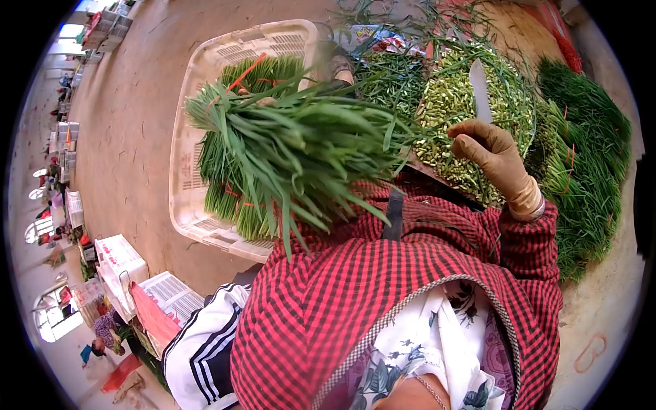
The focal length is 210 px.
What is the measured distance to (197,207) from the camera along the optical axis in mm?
708

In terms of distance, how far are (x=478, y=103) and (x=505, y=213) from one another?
294mm

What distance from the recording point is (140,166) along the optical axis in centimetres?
113.3

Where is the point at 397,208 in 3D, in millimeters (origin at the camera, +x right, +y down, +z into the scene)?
(132, 2, 398)

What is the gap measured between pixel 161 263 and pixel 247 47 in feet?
5.429

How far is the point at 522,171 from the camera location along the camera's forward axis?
0.579ft

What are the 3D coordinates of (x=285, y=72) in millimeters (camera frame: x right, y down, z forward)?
(-153, -456, 590)

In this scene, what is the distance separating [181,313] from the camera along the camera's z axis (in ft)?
2.824

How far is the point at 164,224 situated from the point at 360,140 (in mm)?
1543

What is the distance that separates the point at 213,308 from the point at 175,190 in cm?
43.5

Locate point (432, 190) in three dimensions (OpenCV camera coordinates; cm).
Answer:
(27.3, -4.7, 51.2)

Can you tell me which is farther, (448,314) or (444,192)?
(444,192)

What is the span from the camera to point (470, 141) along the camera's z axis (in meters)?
0.213

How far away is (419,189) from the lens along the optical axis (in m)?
0.496

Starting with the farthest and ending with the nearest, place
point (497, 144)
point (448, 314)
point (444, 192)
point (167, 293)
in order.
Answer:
point (167, 293) > point (444, 192) > point (497, 144) > point (448, 314)

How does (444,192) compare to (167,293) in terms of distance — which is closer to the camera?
(444,192)

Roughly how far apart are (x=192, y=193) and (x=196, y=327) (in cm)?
51.1

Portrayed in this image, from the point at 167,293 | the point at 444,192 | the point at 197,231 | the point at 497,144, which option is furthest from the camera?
the point at 167,293

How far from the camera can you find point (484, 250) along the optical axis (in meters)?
0.294

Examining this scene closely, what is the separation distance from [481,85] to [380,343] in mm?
548

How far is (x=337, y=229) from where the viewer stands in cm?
42.5

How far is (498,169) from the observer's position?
0.192 metres

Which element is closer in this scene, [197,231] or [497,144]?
[497,144]
